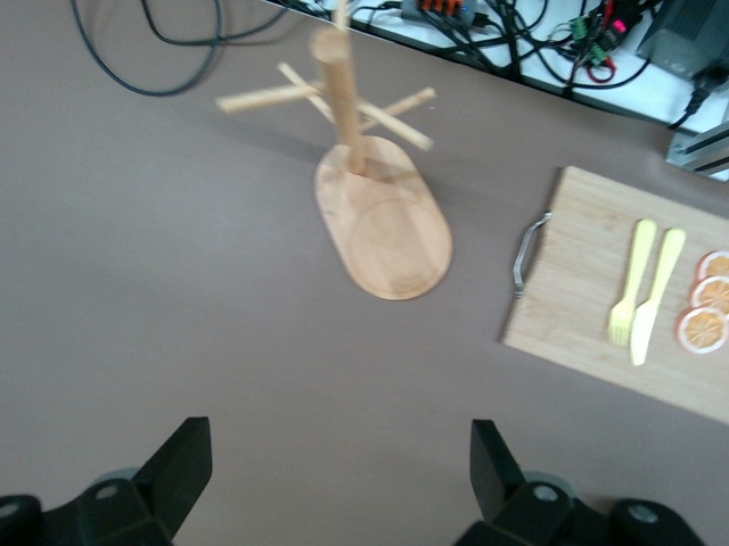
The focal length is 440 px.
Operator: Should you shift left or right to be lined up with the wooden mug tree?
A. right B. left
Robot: A.
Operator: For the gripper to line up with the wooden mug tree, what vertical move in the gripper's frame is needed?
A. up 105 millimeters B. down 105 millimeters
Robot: A.
